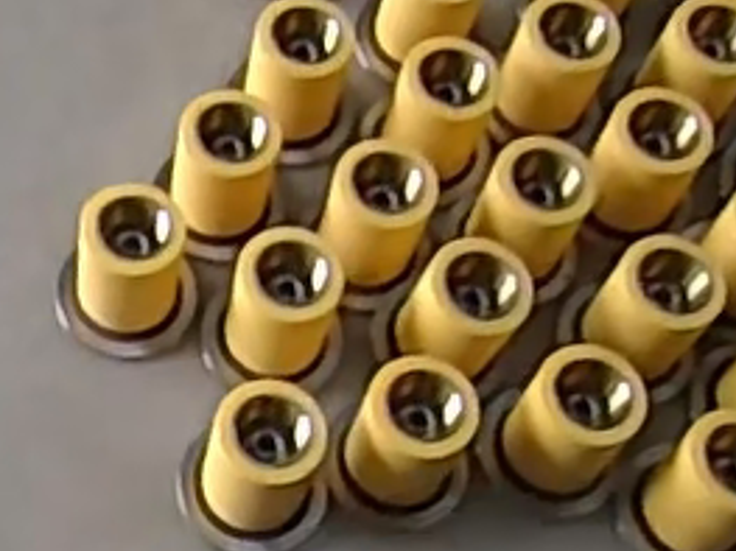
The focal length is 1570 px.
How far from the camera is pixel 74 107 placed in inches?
14.35

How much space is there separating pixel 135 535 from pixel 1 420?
3.8 cm

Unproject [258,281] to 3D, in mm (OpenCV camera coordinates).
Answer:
(-22, 1, 322)

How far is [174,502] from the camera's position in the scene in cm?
32.3

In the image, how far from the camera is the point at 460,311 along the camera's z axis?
1.076 ft

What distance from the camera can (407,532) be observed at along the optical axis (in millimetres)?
333

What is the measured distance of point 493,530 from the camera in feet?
1.11

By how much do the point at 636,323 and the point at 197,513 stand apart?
0.10m

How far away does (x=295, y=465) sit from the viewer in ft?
1.00

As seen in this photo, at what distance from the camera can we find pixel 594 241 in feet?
1.21

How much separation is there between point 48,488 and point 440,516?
0.272 ft

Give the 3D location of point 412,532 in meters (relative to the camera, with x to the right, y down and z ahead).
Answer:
(0.009, 0.054, 0.333)

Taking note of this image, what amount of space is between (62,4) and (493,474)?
0.15m

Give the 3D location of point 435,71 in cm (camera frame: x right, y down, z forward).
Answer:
(1.4, -4.5, 35.0)

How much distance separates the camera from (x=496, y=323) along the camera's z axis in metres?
0.33

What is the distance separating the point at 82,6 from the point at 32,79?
24 millimetres

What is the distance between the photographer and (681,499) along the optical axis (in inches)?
12.73
